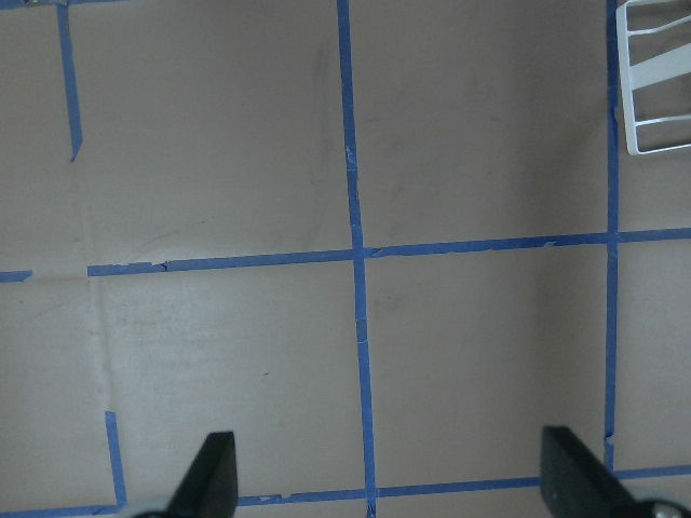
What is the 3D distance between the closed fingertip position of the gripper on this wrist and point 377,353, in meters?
0.319

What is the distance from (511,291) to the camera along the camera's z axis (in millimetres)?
471

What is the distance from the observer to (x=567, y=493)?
127 mm

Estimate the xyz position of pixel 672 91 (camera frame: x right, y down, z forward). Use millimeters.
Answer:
(290, -150, 447)

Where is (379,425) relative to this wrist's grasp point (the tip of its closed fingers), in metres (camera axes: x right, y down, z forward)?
(0.019, 0.104, 0.326)

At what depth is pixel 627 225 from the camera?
18.30 inches

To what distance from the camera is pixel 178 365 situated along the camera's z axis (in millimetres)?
475

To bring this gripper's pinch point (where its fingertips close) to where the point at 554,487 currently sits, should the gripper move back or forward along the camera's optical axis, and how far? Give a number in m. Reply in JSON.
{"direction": "back", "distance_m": 0.025}

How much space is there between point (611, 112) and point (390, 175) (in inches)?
8.14

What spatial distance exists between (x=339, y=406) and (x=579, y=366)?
0.233 m

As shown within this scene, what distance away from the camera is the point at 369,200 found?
0.458 metres

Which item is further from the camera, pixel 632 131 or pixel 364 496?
pixel 364 496

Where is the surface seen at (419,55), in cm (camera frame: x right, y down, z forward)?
(6.3, -17.9, 44.2)

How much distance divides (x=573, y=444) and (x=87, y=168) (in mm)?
451

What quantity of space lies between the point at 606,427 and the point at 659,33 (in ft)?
1.209

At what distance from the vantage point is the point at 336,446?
0.489 m

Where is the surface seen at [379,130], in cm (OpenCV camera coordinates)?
(2.8, -11.6, 45.0)

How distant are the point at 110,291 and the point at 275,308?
0.153 m

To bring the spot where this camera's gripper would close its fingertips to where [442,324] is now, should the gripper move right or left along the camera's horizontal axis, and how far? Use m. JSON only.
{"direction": "right", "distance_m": 0.077}

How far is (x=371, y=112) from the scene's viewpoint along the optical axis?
447mm

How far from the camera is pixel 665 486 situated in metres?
0.500

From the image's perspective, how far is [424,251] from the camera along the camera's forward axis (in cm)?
46.5

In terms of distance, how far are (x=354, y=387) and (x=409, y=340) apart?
70 mm

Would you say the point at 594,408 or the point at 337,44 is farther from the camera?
the point at 594,408
